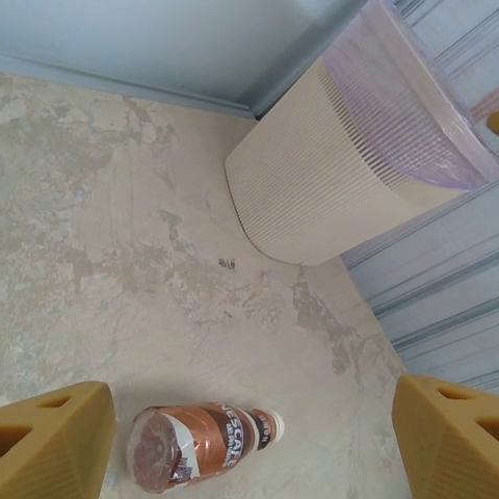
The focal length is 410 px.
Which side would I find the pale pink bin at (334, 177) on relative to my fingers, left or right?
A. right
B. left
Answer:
A. right
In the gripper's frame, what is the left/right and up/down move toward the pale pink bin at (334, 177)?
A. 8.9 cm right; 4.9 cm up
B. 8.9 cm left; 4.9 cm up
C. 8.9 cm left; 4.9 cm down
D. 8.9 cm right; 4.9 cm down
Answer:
D. 8.9 cm right; 4.9 cm down
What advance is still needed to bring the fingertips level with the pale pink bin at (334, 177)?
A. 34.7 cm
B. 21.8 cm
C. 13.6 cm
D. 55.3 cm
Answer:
A. 34.7 cm
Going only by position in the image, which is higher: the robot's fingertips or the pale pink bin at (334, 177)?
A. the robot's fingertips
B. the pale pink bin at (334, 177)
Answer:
B. the pale pink bin at (334, 177)
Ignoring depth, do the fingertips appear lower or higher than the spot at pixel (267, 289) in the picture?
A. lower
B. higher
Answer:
A. lower
